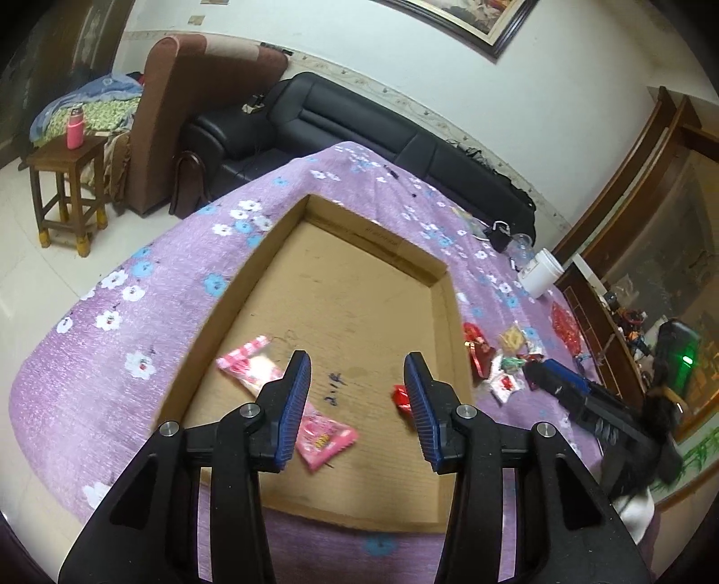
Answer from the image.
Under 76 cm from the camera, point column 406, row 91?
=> No.
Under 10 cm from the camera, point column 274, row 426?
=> Yes.
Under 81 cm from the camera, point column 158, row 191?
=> No.
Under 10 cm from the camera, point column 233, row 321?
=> No.
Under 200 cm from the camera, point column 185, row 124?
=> Yes.
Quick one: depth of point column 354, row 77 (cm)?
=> 135.3 cm.
